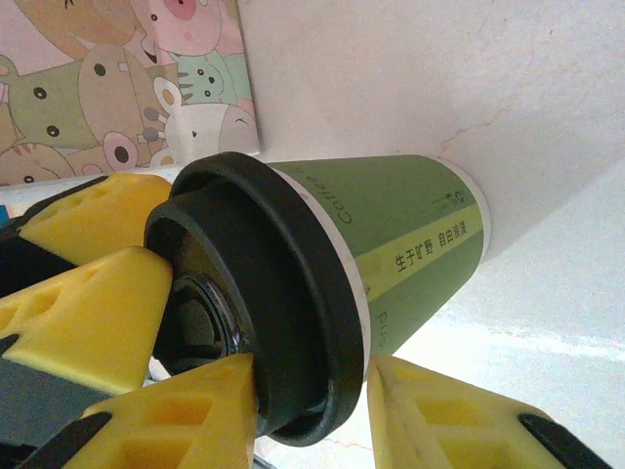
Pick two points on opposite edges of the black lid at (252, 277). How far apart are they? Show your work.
Real size ≈ 6.6 cm
Endpoints: (243, 154), (265, 434)
Size in pixels = √((265 - 243)² + (434 - 154)²) = 281 px
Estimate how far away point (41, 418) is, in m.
0.10
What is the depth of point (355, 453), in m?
0.27
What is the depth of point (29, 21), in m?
0.17
